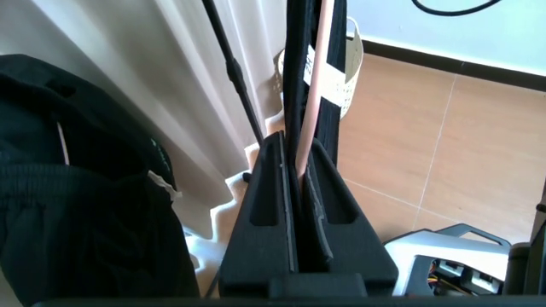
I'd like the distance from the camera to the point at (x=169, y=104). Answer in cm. 78.5 centimetres
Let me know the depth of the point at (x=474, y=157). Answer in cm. 124.6 centimetres
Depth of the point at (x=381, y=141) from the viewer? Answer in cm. 136.2 centimetres
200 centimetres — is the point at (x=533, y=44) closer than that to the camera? yes
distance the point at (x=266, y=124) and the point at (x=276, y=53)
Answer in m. 0.364 metres
